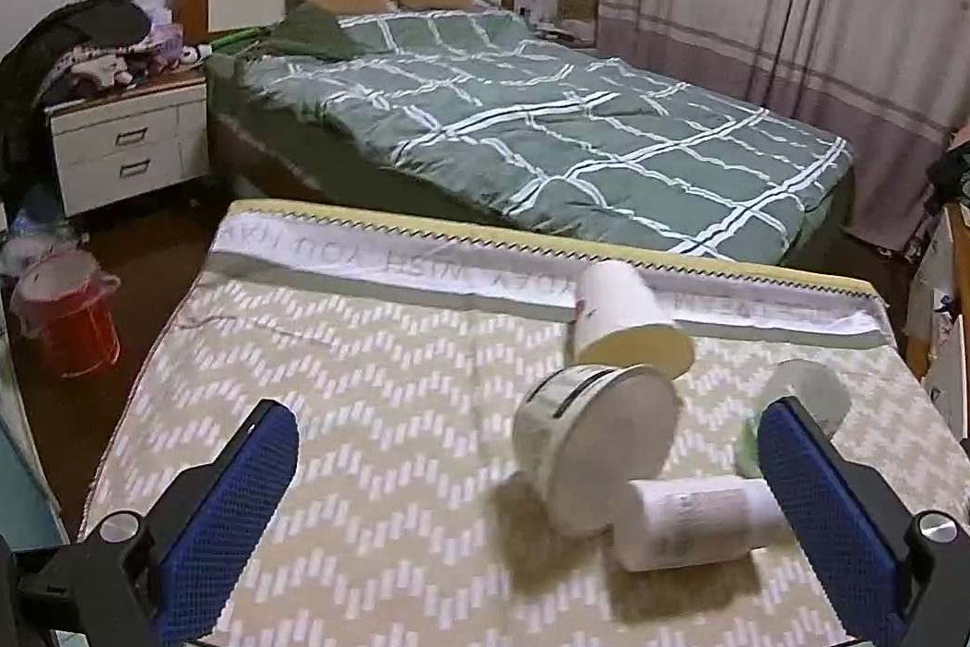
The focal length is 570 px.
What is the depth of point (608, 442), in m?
0.257
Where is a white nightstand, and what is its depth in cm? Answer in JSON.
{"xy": [128, 147], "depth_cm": 151.3}
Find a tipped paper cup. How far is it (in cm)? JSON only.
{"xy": [622, 322], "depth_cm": 35.5}
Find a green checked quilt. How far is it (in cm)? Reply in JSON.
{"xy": [526, 104], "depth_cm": 156.5}
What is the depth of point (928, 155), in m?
2.360
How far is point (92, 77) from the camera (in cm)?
133.0
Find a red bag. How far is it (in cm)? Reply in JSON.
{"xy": [68, 327], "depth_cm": 100.3}
